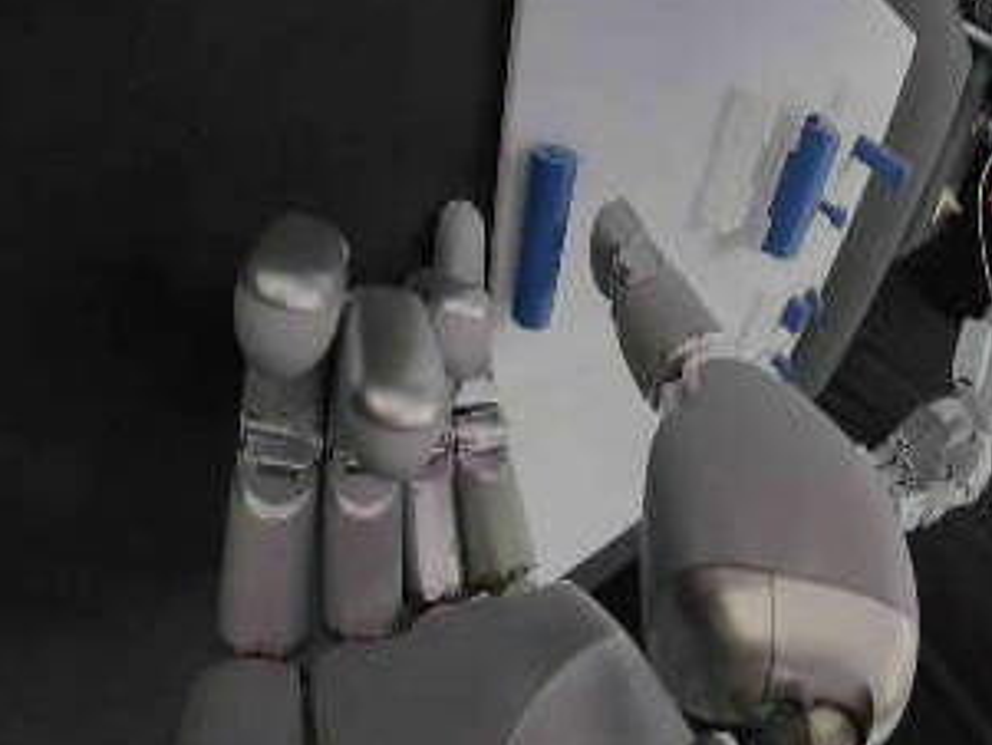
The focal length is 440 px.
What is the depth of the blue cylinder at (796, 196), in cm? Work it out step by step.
Real size ~ 6.2 cm
Edge pixels: (774, 256), (826, 121)
Size in the image = sqrt((826 - 774)**2 + (256 - 121)**2) = 145 px
Depth = focal length * real size / size in the image = 440 * 6.2 / 145 = 18.8 cm
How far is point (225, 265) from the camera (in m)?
0.099
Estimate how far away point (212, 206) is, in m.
0.090
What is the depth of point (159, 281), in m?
0.090
